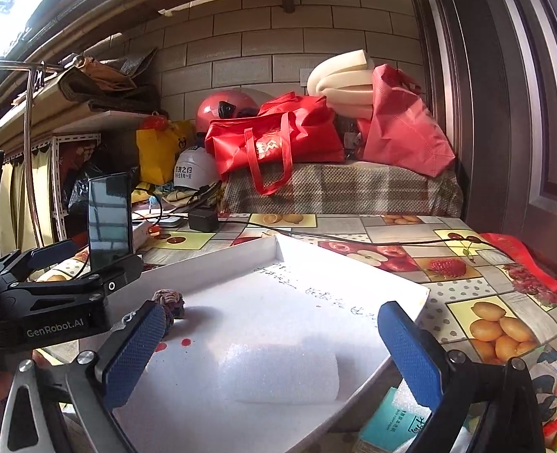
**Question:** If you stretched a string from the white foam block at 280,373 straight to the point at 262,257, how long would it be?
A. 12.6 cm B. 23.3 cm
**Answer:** B

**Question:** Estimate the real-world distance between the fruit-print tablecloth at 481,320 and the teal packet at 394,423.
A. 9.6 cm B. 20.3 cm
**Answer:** B

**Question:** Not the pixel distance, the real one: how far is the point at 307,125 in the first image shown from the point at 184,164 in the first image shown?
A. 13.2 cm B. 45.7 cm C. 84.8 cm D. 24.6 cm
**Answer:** B

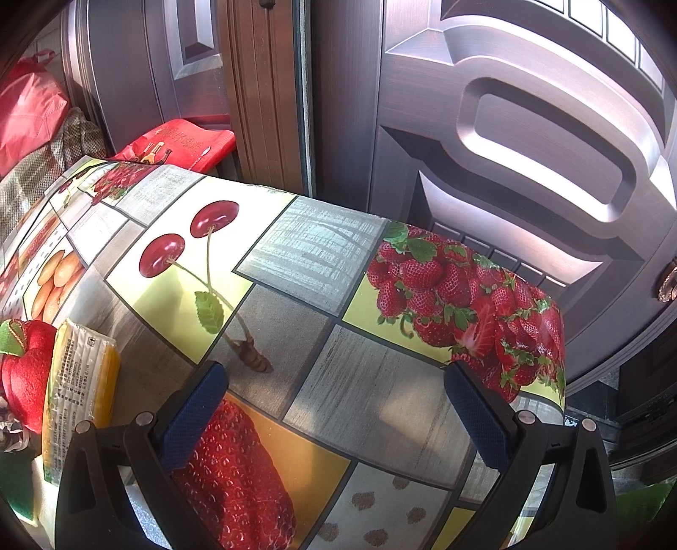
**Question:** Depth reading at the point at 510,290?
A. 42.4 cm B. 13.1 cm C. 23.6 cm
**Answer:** B

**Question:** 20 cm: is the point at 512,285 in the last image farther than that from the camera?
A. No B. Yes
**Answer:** A

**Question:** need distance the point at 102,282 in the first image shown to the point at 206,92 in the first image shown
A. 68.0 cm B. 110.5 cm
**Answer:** B

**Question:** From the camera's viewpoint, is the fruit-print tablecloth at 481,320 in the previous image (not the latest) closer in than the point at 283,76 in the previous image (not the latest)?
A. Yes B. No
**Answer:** A

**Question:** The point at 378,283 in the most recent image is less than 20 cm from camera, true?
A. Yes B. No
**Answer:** A

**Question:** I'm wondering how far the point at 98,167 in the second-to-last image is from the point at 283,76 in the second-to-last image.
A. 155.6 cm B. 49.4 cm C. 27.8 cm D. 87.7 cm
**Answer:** D

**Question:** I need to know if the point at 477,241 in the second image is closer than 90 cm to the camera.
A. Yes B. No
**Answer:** A

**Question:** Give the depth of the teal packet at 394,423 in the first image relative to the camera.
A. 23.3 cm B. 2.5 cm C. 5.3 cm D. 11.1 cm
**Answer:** D

